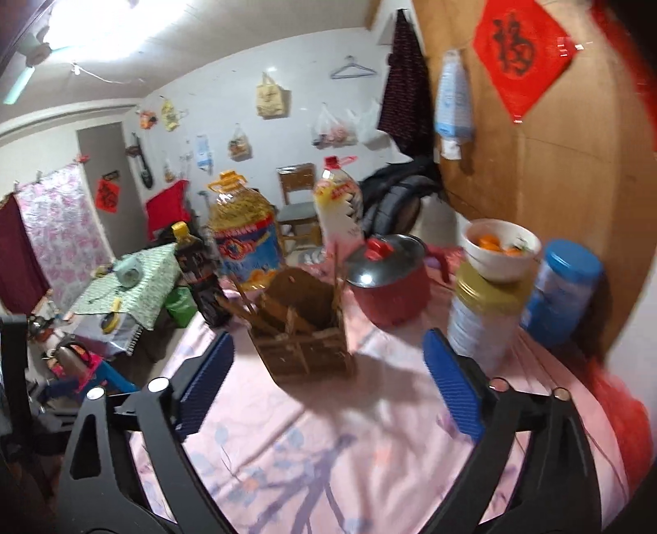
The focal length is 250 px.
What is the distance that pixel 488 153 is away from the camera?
63.7 cm

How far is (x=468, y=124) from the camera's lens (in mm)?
677

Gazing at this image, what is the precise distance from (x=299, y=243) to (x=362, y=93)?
1634 millimetres

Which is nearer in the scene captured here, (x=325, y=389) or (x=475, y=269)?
(x=475, y=269)

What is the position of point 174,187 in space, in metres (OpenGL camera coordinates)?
(-1.746, 0.842, -2.375)

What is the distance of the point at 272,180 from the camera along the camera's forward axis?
2.486 m

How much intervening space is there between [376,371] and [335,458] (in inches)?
6.83

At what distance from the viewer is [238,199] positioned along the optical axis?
1.798 feet

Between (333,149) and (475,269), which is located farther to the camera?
(333,149)

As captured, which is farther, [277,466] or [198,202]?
[198,202]

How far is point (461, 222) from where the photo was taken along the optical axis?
97.0cm

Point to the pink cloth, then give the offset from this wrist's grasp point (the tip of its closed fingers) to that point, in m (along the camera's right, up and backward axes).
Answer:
(369,431), offset (0.060, -0.217, -0.185)

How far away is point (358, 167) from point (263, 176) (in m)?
0.980

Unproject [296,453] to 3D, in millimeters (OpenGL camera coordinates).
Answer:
(-49, -284, -296)

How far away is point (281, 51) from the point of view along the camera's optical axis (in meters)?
1.791

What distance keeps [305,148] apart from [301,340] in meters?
2.324

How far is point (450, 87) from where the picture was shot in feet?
2.107

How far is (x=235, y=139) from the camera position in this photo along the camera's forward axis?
225.4 cm
